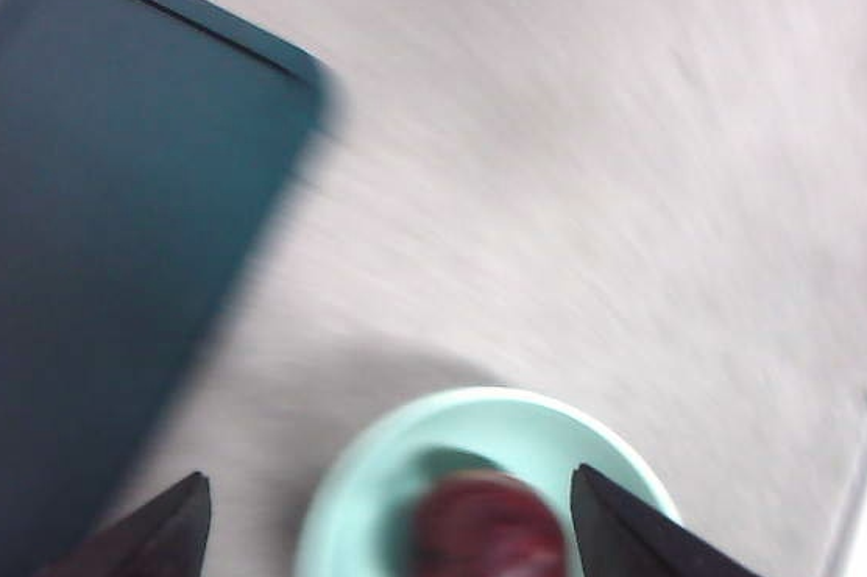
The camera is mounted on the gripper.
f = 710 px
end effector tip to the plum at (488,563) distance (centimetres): 10.9
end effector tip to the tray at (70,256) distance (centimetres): 21.9
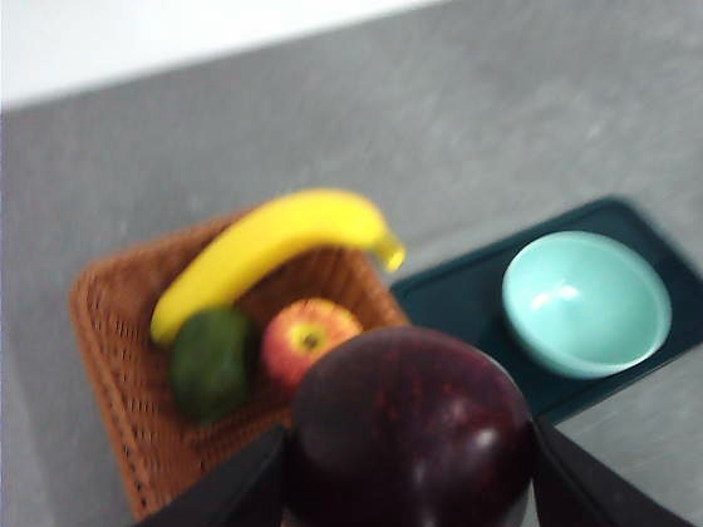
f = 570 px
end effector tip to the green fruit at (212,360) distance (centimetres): 28.2
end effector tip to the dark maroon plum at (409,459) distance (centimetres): 2.3
